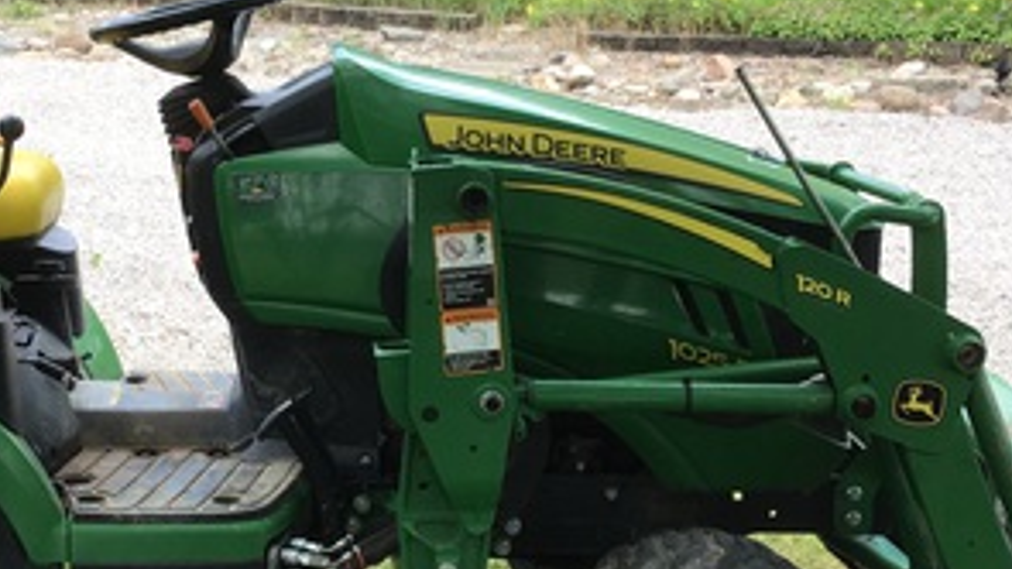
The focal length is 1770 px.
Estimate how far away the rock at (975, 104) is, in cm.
1118.0
